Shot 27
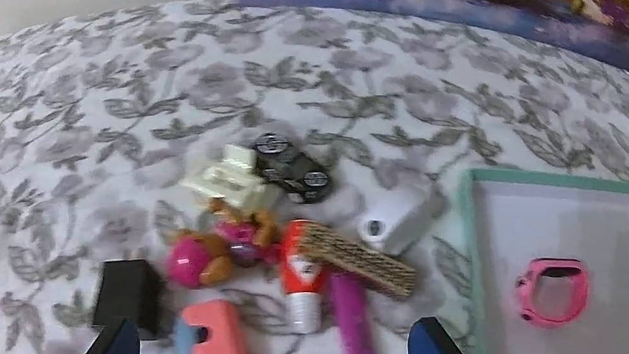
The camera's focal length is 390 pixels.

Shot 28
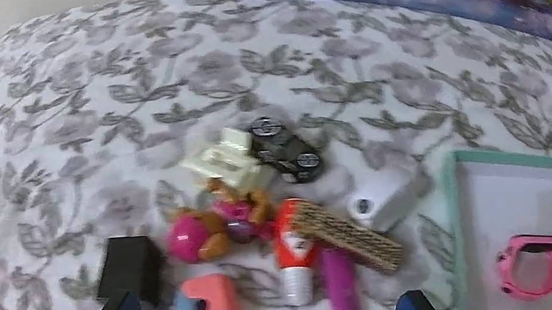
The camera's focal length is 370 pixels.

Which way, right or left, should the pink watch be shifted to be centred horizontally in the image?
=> left
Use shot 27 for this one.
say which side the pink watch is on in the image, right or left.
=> right
